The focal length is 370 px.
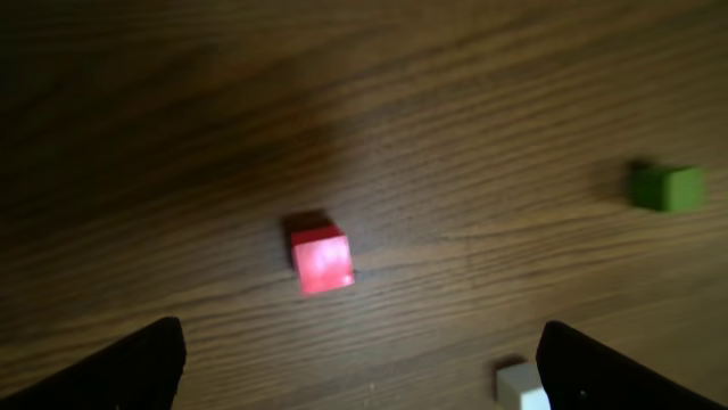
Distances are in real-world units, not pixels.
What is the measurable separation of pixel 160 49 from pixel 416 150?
14.1cm

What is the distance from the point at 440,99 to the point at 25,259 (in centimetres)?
22.8

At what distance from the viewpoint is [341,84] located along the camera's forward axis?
0.653ft

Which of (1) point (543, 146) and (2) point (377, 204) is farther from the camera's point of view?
(1) point (543, 146)

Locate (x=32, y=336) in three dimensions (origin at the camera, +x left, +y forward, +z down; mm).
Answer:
(159, 180, 64)

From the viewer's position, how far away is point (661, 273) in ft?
0.87

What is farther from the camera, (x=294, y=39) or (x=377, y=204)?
(x=377, y=204)

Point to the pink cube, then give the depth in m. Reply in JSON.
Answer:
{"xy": [321, 257], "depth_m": 0.180}

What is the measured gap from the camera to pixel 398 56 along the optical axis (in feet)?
0.67

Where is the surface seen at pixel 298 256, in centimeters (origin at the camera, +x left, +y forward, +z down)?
(2.8, 17.8, 2.4)

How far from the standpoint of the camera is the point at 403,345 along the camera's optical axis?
22.5cm

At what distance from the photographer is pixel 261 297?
203 millimetres

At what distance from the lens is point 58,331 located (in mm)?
182

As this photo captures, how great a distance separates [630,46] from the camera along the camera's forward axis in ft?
0.78

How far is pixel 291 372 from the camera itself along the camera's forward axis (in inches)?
8.33

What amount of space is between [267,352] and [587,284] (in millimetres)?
215

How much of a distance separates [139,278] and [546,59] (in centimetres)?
26.4
